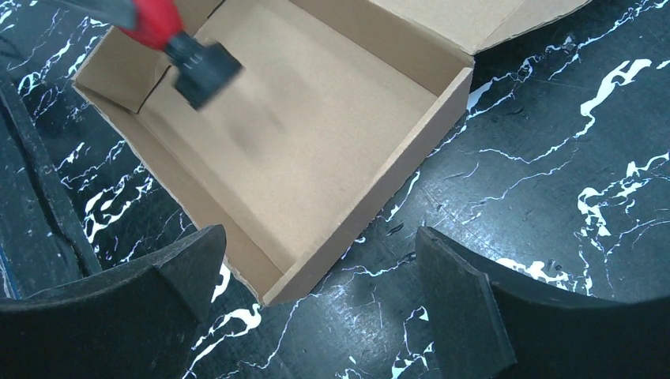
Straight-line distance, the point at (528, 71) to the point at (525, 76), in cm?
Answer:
0.4 cm
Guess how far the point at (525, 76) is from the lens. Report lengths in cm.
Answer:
24.1 cm
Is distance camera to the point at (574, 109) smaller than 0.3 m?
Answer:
yes
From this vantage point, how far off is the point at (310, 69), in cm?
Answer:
29.1 cm
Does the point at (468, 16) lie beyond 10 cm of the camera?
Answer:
yes
